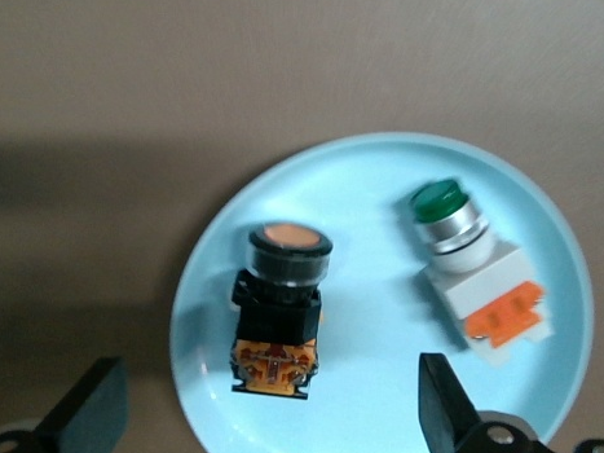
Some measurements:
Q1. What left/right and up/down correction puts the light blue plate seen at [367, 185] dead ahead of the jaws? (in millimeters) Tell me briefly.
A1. 36 millimetres right and 54 millimetres up, then it's aligned.

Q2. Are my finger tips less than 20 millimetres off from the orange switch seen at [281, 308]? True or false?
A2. false

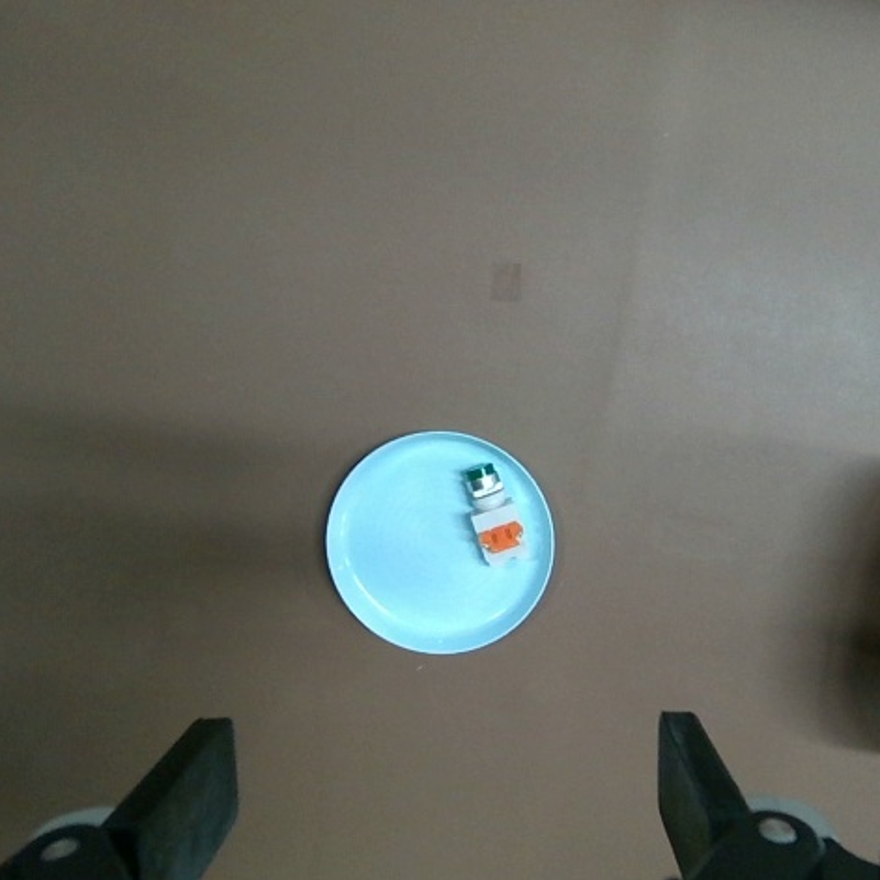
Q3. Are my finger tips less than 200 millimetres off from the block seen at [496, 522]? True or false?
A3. false

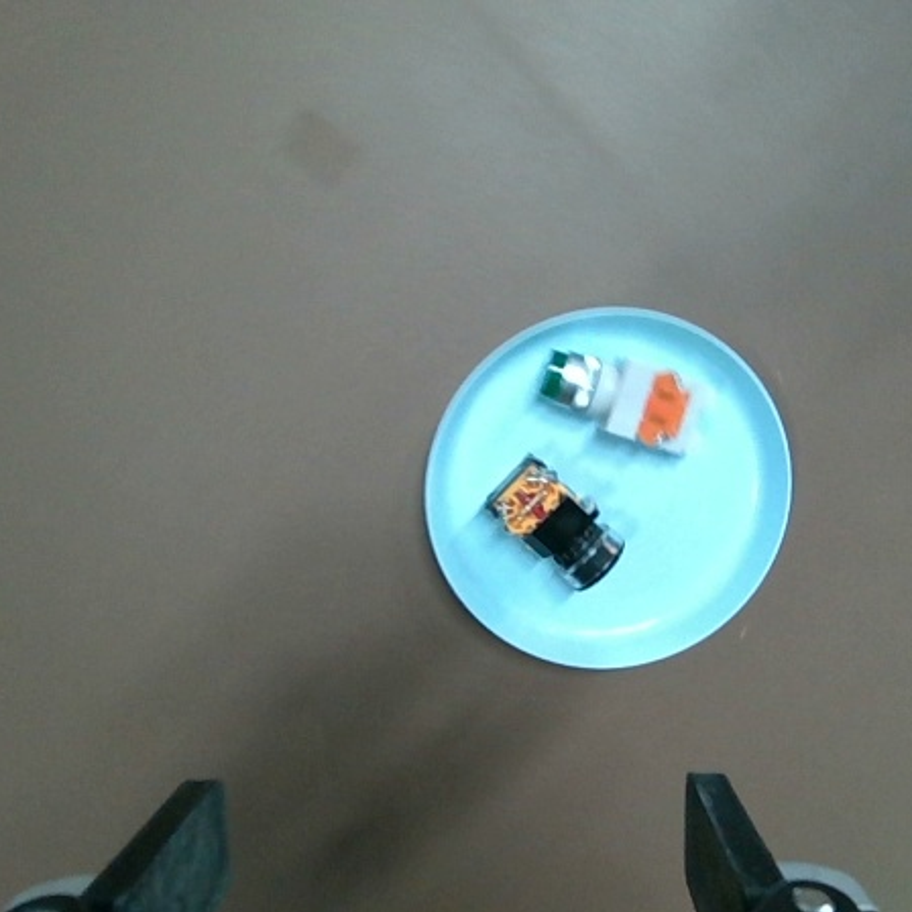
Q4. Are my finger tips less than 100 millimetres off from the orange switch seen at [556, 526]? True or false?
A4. false

